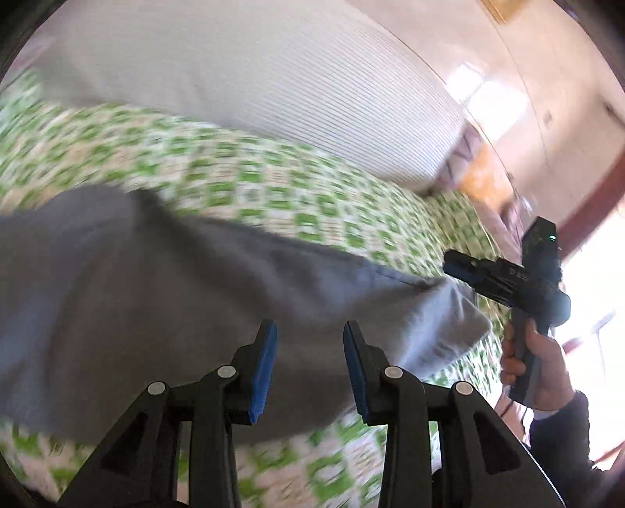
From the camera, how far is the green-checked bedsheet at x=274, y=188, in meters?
0.296 m.

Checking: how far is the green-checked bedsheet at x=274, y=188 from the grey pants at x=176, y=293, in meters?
0.190 m.

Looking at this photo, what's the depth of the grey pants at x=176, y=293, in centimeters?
15.6 cm.

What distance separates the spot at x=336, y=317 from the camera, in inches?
8.4 in.

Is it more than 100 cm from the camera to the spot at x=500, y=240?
No.

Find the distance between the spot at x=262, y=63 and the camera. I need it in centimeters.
31.1 cm.

